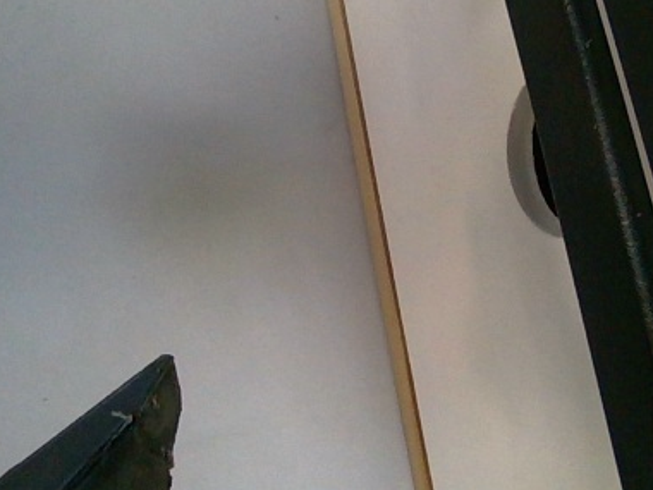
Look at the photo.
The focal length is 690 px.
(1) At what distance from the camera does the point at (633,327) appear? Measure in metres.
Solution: 0.087
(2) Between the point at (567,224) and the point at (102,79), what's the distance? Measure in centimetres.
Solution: 19.0
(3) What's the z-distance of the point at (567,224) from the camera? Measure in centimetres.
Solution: 9.7
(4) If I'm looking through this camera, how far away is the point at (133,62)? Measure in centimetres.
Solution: 24.6
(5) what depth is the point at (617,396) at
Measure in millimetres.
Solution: 90
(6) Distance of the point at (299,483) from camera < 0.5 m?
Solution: Yep.
